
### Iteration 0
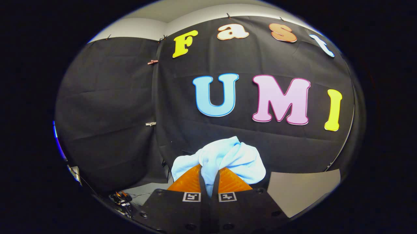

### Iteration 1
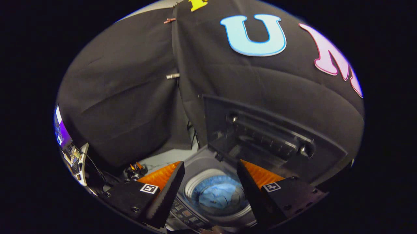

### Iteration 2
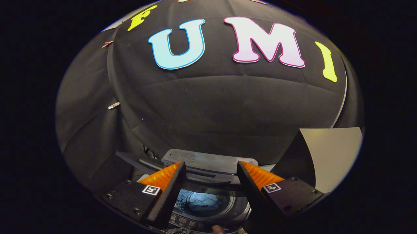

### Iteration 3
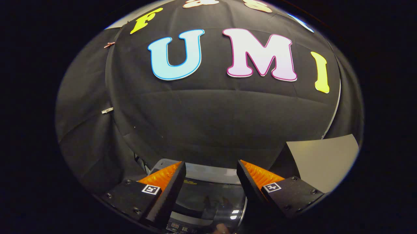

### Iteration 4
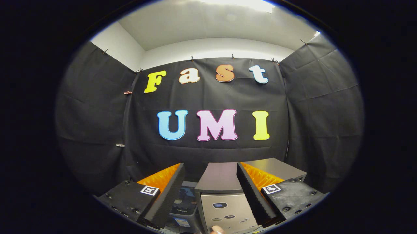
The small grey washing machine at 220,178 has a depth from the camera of 14.1 inches.
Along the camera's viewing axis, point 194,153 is 35.1 inches out.
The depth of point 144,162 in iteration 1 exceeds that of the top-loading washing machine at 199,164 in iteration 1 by 30.3 inches.
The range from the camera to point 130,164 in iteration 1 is 35.8 inches.
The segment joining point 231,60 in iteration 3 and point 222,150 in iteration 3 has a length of 22.7 inches.
